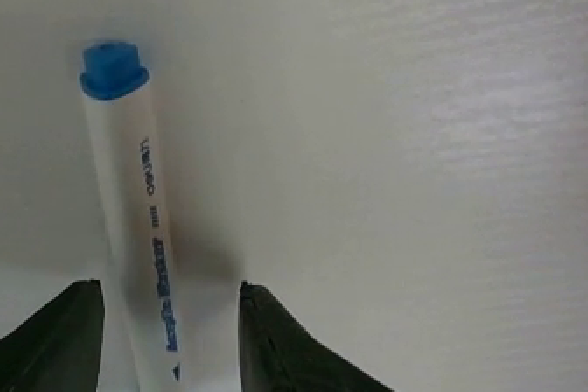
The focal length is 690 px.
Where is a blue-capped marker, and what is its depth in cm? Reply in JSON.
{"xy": [112, 79], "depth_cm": 12.5}
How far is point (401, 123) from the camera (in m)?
0.135
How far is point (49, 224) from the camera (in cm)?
15.0
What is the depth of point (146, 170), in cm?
13.8
